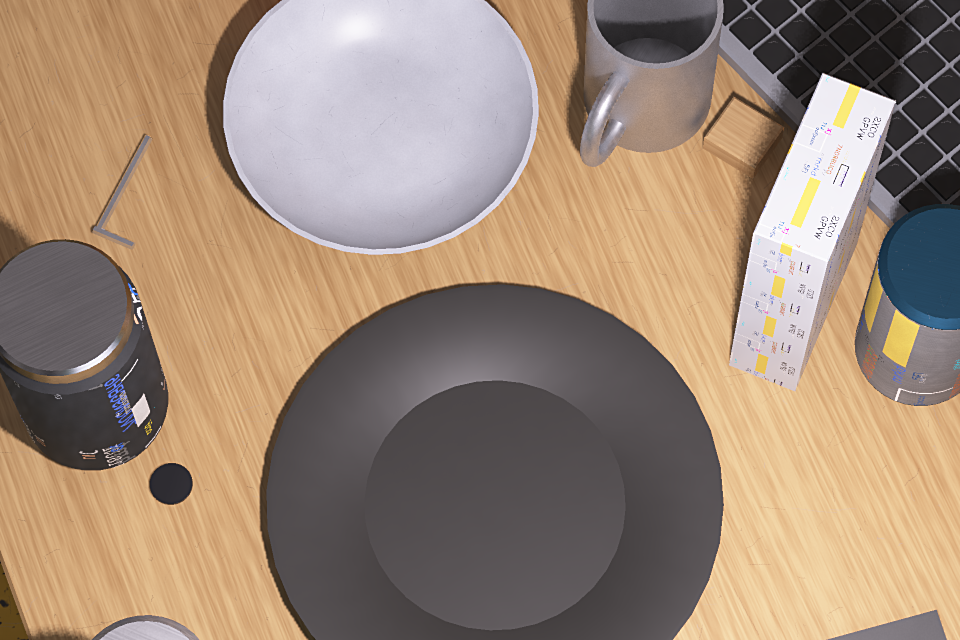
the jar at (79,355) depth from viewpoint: 4.8 feet
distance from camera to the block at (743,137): 5.4 feet
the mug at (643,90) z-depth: 5.2 feet
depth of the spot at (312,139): 5.5 feet
